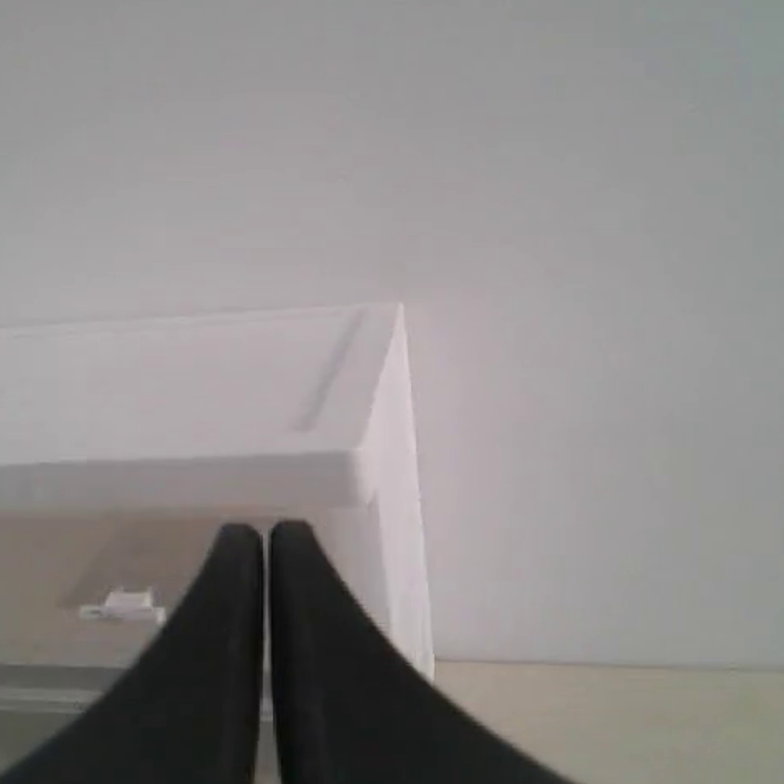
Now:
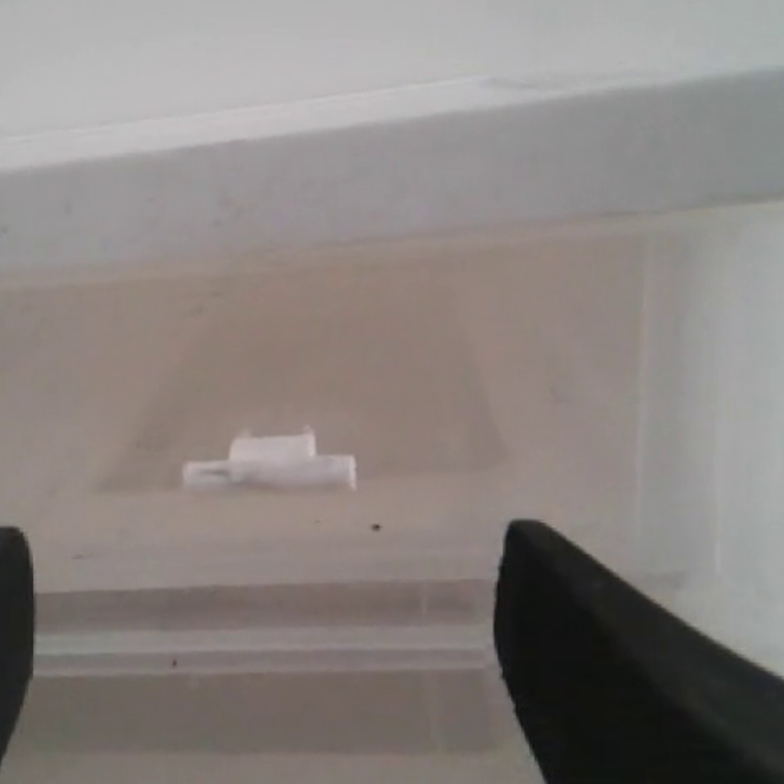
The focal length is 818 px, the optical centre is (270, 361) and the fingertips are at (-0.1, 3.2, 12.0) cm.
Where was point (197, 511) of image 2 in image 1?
[90, 628]
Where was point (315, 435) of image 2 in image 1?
[151, 592]
